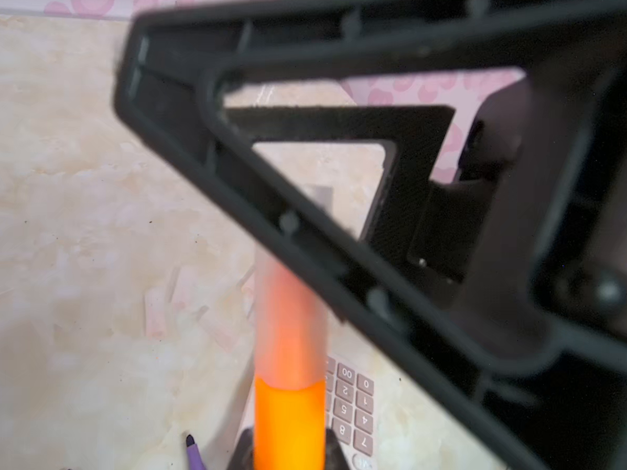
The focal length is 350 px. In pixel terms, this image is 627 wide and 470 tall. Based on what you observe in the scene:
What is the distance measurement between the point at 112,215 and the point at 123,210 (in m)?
0.01

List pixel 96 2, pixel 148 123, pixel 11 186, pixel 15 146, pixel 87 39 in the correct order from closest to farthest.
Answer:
pixel 148 123 < pixel 11 186 < pixel 15 146 < pixel 87 39 < pixel 96 2

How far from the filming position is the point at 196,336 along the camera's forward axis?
291 mm

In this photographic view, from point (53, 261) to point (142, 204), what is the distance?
0.311ft

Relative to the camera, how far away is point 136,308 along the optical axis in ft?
0.91

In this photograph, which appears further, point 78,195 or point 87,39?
point 87,39

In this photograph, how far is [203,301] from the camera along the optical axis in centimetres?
31.2

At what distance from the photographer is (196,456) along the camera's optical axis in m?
0.23

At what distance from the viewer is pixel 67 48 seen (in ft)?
1.33

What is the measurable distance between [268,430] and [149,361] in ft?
0.77

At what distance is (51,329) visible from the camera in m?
0.24

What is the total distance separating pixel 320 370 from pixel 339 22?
57mm

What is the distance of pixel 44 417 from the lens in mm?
212

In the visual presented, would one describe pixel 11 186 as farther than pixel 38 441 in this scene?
Yes

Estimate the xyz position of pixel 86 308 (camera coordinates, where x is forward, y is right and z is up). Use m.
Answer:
(0.260, -0.178, -0.054)

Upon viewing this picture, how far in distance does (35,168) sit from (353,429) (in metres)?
0.35

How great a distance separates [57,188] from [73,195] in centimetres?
1.3

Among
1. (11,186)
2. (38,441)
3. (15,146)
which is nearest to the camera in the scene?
(38,441)

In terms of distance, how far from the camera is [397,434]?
0.34 metres

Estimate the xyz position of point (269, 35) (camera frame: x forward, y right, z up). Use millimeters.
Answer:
(52, -7, 27)

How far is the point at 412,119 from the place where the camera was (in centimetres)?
11.6

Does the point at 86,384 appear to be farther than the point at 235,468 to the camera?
Yes

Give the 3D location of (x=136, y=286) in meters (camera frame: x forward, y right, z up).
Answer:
(0.289, -0.152, -0.042)
